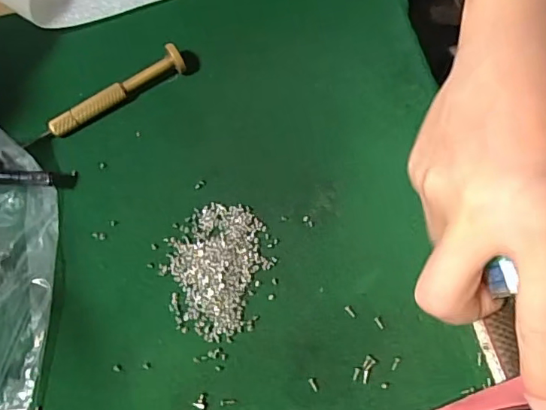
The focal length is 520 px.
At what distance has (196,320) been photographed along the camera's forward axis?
22.7 cm

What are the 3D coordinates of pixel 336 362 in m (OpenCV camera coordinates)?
(0.027, 0.067, 0.219)

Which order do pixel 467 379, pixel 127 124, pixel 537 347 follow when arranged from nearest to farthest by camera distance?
pixel 537 347
pixel 467 379
pixel 127 124

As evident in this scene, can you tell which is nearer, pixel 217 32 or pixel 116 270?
pixel 116 270

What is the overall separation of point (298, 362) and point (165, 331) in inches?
2.34

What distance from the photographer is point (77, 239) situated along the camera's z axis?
24.3 centimetres

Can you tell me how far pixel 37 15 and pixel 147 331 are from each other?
0.577 feet

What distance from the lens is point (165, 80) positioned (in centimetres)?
27.0

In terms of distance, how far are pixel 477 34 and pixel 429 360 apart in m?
0.132

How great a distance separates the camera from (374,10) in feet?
0.927

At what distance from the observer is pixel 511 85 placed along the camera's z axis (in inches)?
7.08

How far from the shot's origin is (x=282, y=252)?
0.237 meters

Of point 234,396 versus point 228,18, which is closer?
point 234,396

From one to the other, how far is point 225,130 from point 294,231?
63mm

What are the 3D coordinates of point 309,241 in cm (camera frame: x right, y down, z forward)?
(1.7, 1.7, 23.9)

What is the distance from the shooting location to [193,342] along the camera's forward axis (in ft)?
0.736

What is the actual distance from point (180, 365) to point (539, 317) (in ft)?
0.461

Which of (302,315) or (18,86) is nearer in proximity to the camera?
(302,315)

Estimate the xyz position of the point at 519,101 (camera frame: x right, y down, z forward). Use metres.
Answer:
(0.083, -0.035, 0.177)

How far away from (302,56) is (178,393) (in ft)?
0.580

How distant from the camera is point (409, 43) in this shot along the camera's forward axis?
0.273m

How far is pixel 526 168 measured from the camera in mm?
169

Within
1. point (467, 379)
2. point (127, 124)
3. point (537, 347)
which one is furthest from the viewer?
point (127, 124)
